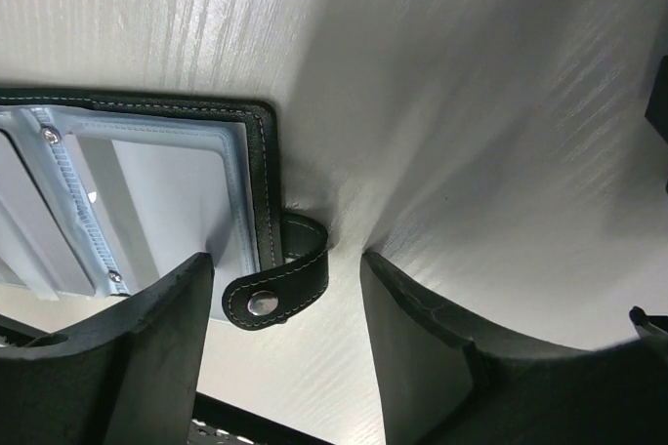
From the fingertips, the distance to the small black folding card holder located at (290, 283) comes to 20 millimetres.
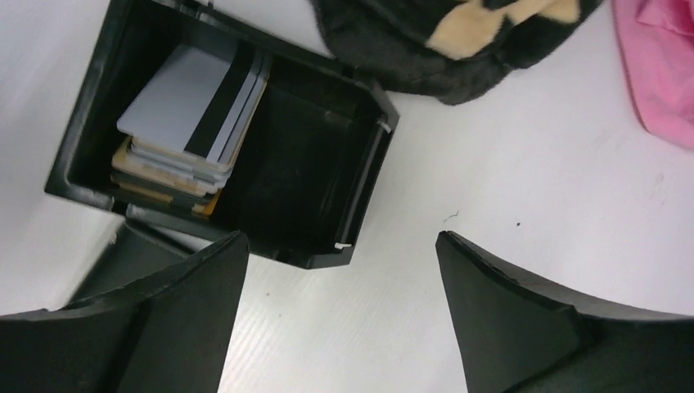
From the fingertips, the distance to the black shallow tray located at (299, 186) comes to 138 millimetres.
